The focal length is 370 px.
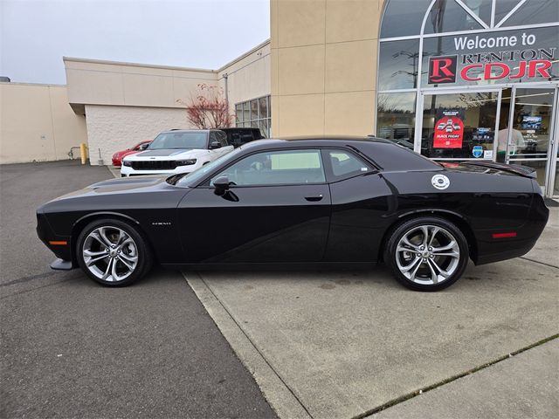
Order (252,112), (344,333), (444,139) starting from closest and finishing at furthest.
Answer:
(344,333) < (444,139) < (252,112)

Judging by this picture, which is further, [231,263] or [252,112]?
[252,112]

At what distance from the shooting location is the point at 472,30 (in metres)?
8.18

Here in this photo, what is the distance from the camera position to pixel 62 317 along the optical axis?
130 inches

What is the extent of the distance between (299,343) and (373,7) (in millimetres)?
8274

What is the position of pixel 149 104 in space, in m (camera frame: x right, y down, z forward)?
(-8.41, -6.83, 24.22)

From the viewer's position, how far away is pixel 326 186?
3738 mm

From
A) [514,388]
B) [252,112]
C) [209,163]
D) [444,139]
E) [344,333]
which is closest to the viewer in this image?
[514,388]

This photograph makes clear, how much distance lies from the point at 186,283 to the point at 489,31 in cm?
829

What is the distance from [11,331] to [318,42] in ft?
27.7

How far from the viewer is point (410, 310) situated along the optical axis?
3.32 meters

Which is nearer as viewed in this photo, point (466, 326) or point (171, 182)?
point (466, 326)

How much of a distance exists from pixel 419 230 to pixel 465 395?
173cm

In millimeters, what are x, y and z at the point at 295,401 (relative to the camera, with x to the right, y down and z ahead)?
(96, 1144, 2229)

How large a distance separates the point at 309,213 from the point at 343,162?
2.15 feet

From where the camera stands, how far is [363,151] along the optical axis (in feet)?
12.6

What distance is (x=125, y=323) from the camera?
3.18m

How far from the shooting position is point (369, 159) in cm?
383

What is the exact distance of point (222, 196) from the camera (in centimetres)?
377

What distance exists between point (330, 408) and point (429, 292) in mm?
1963

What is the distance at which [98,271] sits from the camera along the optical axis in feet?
12.9

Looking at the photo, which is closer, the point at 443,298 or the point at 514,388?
the point at 514,388

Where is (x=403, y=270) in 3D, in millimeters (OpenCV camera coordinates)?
(1221, 600, 3689)
